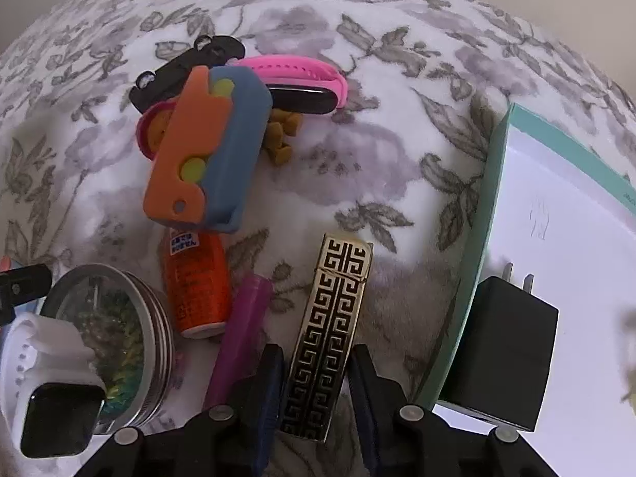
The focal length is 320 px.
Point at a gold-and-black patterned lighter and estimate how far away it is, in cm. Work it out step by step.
Pixel: (329, 335)
Edge pixels: (300, 330), (353, 343)
Size in the image = √((353 − 300)² + (343 − 330)²) = 55 px
Physical size ≈ 2.0 cm
Depth = focal length × physical size ÷ size in the image = 320 × 2.0 ÷ 55 = 11.6 cm
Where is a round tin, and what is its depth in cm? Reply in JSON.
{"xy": [128, 335], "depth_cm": 10.2}
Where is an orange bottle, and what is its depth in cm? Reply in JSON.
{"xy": [197, 284], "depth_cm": 11.7}
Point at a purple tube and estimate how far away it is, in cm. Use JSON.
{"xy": [241, 335], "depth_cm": 11.3}
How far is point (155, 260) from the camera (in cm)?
13.9
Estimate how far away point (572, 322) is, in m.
0.121
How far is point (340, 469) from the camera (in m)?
0.112
